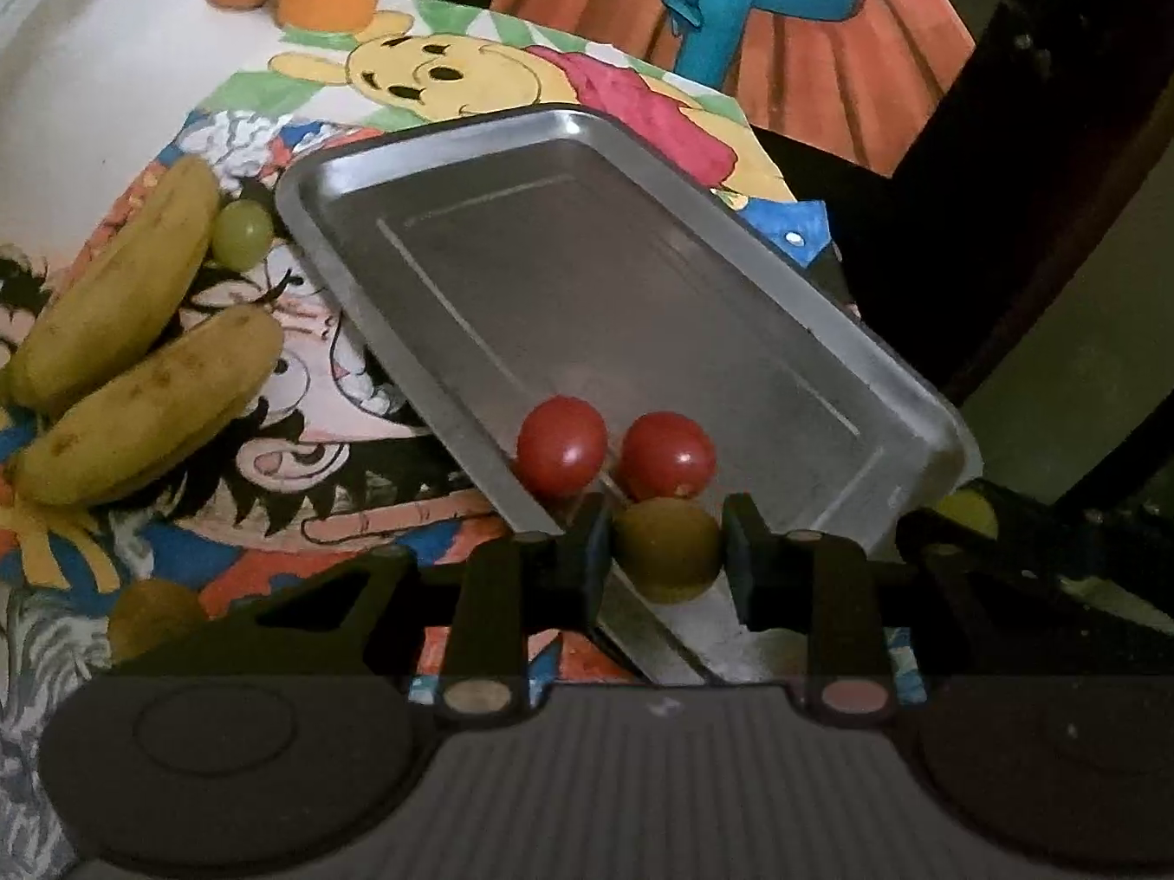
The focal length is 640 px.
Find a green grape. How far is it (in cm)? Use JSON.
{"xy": [243, 229], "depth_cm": 19.4}
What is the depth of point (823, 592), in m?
0.085
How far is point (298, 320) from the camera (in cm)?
19.9
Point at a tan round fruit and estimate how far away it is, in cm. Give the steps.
Location: (667, 546)
Edges: (667, 498), (667, 603)
Apparent span = 603 - 498 = 105 px
True span ≈ 2.2 cm
Distance = focal length · true span / apparent span = 640 · 2.2 / 105 = 13.4 cm
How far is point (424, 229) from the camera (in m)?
0.255
